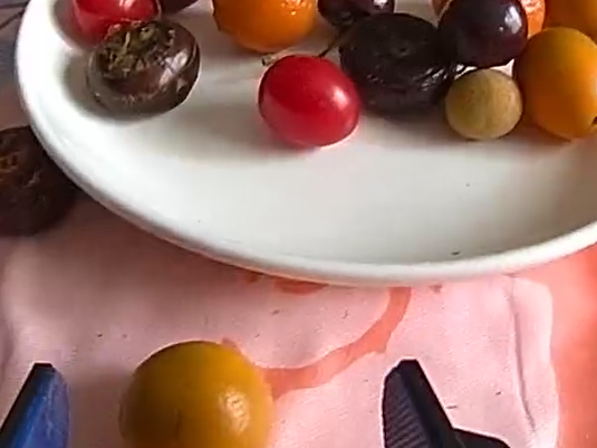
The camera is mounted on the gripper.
**Question:** If you crop this photo a little at a time from the top edge, which of the dark wrinkled passion fruit at x=13, y=187 or the red tomato at x=310, y=106 gets cut off first?
**Answer:** the red tomato

**Question:** Camera's view: is leftward or rightward the way to push the dark wrinkled passion fruit at x=13, y=187 so it ends up touching the red tomato at x=310, y=106?
**Answer:** rightward

**Question:** For an arm entering from the left edge of the camera's view, which of the dark wrinkled passion fruit at x=13, y=187 or the red tomato at x=310, y=106 is first in line?
**Answer:** the dark wrinkled passion fruit

